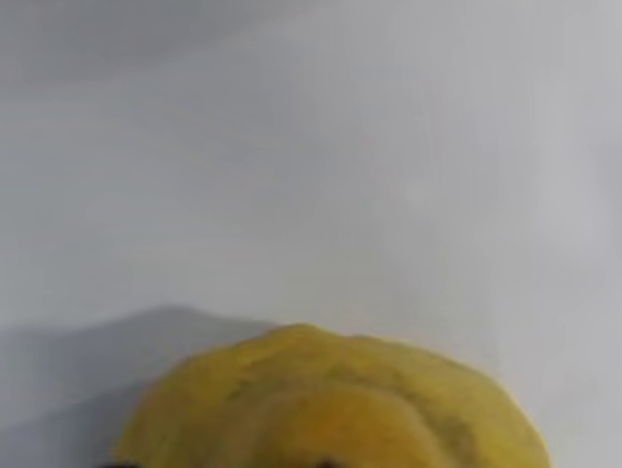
Question: Give the 3D distance separating point <306, 272> and point <171, 426>. (Unit: inches)
Answer: 2.2 inches.

Question: How much distance separates the camera from point <65, 9>, in inches?
Answer: 7.8 inches.

Question: When you look at this photo, can you tell me which of the two, point <171, 426> or point <493, 82>, is positioned farther away from the camera that took it?
Answer: Point <493, 82>.

Question: Please report the distance between the lens and point <357, 47>. (Unit: inches)
Answer: 8.2 inches.

Question: Is the gap between the camera and point <306, 272> smaller than 4 inches? Yes or no?
Answer: No.

